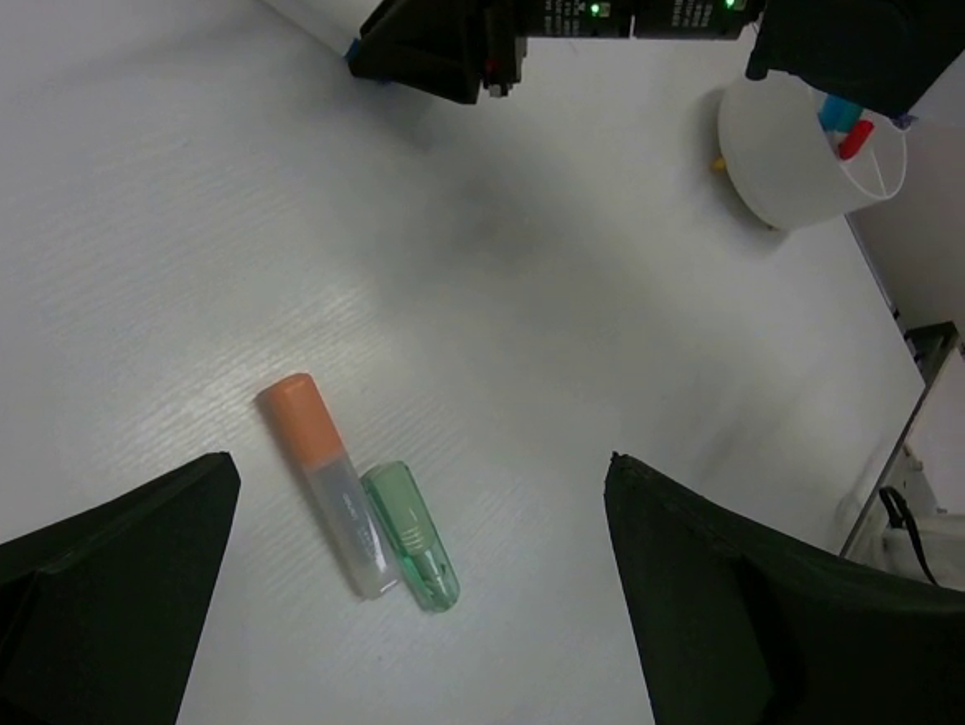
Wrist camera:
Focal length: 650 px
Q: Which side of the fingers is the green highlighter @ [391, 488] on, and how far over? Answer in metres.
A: left by 0.019 m
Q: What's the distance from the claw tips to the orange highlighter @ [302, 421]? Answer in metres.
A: approx. 0.172 m
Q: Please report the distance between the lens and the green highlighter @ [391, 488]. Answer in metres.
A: approx. 0.334 m
